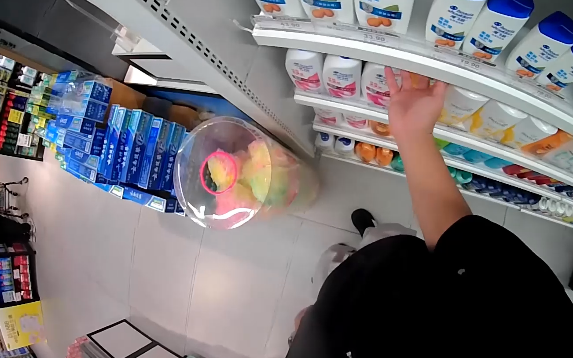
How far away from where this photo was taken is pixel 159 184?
78.6 centimetres

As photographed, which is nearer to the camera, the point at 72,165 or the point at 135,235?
the point at 72,165

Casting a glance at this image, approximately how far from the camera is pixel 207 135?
0.95 metres

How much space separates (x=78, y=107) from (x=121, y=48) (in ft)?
0.81

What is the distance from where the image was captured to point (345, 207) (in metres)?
1.39

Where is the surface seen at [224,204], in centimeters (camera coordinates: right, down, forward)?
(-18.6, 7.6, 80.1)

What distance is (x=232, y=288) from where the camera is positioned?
1500 millimetres

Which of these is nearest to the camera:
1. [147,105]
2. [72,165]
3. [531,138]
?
[531,138]

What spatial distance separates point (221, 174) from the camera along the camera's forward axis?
2.813ft

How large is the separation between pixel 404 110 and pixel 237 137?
2.708 ft

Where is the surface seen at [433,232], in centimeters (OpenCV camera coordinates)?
(23.3, 8.7, 38.2)

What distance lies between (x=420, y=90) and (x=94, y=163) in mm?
893

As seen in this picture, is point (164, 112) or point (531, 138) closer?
point (531, 138)

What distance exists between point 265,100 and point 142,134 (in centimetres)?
38.3

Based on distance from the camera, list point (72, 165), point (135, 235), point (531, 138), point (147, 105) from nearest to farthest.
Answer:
point (531, 138), point (72, 165), point (147, 105), point (135, 235)

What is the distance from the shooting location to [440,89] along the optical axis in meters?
0.36

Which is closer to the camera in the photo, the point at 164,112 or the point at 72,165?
the point at 72,165

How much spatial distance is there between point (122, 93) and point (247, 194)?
1.752 ft

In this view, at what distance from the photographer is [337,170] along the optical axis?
54.65 inches

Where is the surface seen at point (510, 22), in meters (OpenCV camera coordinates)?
(0.264, -0.188, 0.196)

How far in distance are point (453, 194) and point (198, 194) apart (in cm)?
79.2

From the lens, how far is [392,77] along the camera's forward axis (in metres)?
0.43

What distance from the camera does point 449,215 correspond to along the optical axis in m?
0.36
